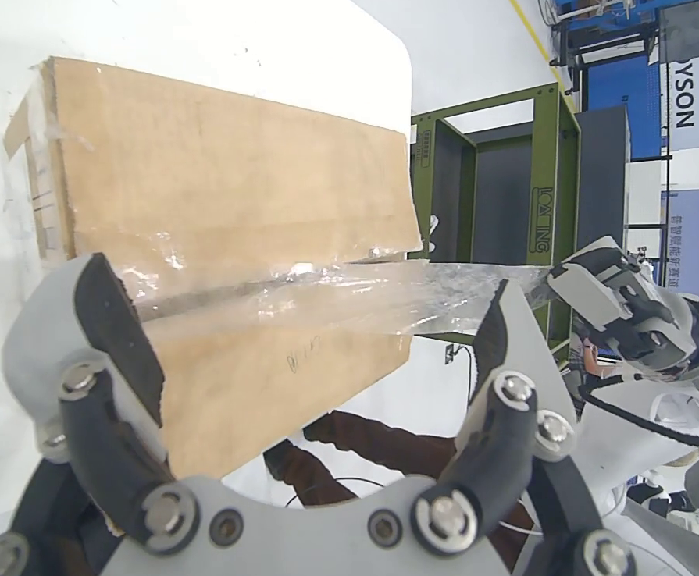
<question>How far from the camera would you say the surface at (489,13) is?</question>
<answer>2.57 m</answer>
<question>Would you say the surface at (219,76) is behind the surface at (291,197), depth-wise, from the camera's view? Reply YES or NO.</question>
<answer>YES</answer>
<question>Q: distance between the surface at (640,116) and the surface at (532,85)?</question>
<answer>2.01 m</answer>
